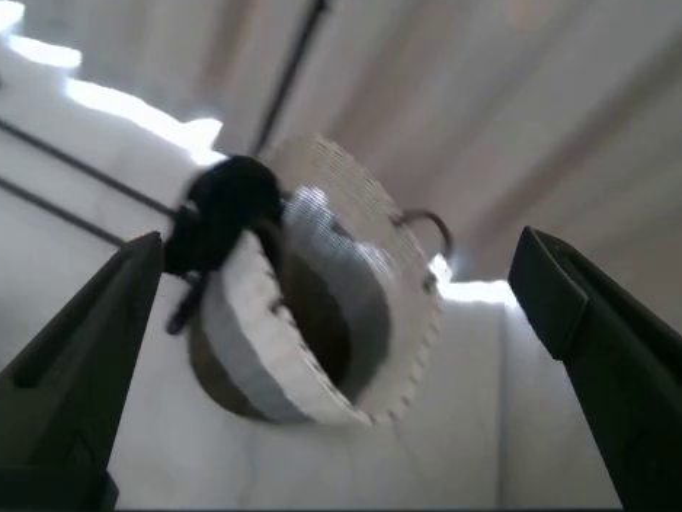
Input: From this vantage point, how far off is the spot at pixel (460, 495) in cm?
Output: 117.8 cm
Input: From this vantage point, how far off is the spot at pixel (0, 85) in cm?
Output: 111.4 cm
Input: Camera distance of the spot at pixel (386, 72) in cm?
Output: 104.4 cm
